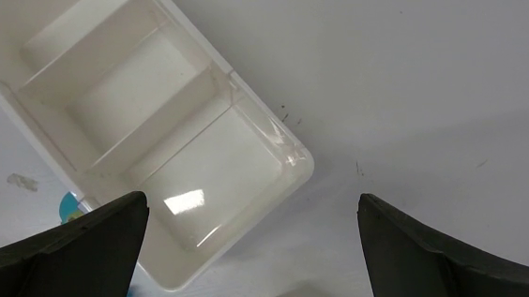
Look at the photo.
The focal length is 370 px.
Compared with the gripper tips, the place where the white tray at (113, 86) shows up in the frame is higher.
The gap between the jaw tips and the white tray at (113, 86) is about 26.7 cm.
